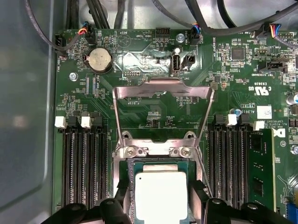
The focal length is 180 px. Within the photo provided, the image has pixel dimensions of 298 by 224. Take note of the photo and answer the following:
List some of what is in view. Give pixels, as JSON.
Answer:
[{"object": "cpu cover", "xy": [135, 90]}]

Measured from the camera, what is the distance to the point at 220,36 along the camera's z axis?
6.52 inches

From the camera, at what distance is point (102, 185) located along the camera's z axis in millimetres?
156

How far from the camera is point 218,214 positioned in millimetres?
91

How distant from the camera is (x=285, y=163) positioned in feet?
0.522

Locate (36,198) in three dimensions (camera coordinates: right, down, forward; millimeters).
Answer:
(-85, 64, 138)

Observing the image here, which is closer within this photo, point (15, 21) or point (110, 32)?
point (15, 21)

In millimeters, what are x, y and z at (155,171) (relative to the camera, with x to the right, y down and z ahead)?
(5, 47, 151)

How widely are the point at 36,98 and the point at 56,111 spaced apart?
0.024 m

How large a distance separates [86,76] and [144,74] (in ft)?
0.167

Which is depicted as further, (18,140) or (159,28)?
(159,28)

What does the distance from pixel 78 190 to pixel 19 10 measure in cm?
13.9

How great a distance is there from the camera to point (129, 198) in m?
0.130

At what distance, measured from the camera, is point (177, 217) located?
0.148 metres

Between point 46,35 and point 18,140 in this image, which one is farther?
point 46,35

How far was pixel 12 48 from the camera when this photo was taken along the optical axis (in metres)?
0.113

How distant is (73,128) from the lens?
14.7 centimetres

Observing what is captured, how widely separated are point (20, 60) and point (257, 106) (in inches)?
7.39
